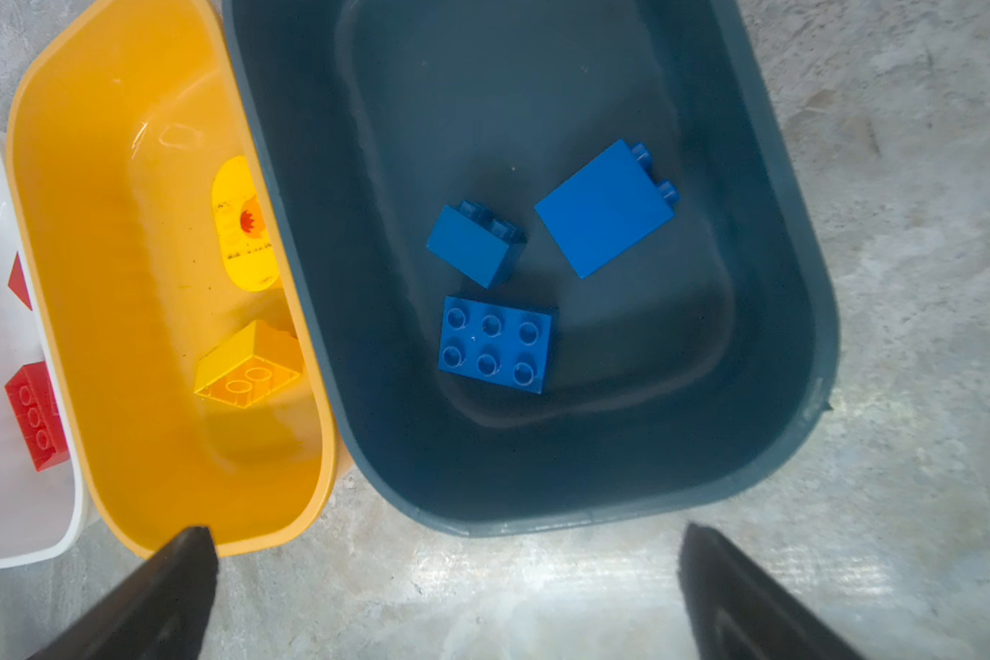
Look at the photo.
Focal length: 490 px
(1) Sweeping your eyes across from the right edge, would the yellow tub at pixel (129, 123) be seen after or before the midpoint?
Solution: after
(2) In the unaltered camera image, is the blue cube brick at pixel (608, 208) to the right or left of the gripper?
Solution: right
